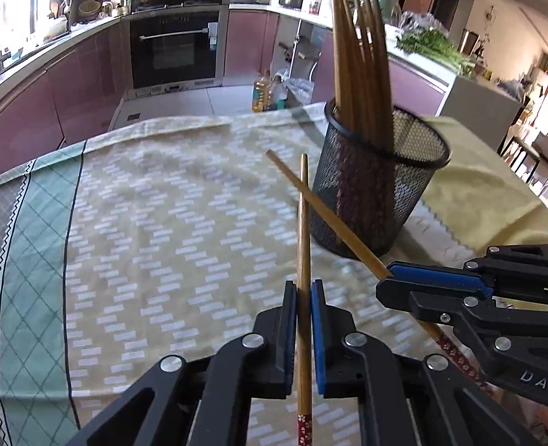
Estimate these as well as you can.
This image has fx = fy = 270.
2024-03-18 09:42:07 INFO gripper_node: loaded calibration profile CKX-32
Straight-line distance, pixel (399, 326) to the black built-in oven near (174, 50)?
2417 millimetres
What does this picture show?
Black robot grippers are working with thin wooden sticks above a cloth-covered table in a kitchen, beside a black mesh cup holding more sticks.
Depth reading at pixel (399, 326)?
162 millimetres
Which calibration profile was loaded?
CKX-32
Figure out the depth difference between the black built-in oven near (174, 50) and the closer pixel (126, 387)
1666 millimetres
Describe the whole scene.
A table covered with a patterned cloth fills most of the view, with a black mesh cup of wooden sticks standing on it. A black gripper at the bottom is around an upright stick, and another black gripper at the right is by a slanted one. Behind the table are purple kitchen cabinets, an oven and some bottles on the floor.
